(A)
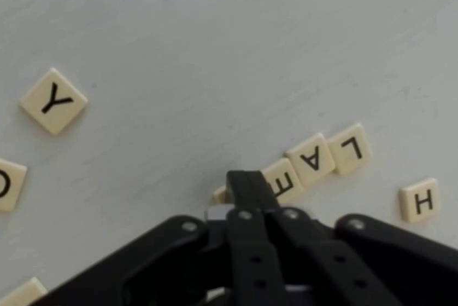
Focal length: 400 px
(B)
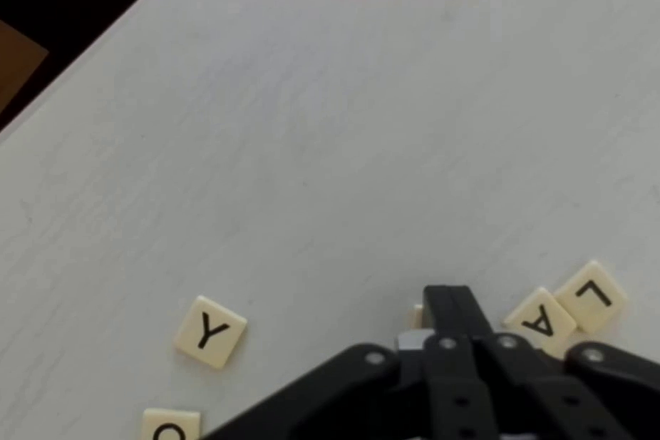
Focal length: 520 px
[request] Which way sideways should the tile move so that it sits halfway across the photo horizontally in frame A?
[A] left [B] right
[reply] [B] right
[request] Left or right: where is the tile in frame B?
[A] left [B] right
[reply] [A] left
